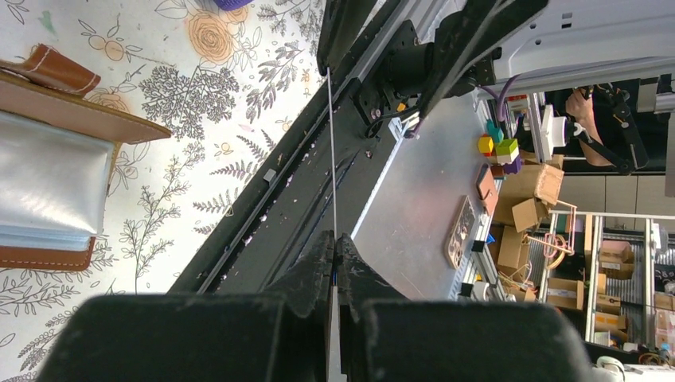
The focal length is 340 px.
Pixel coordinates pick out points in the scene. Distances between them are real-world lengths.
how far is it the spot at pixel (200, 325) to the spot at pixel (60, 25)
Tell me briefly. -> 262 mm or so.
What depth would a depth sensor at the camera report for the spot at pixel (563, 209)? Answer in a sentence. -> The depth is 4326 mm.
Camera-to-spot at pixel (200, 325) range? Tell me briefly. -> Somewhere near 32 mm.
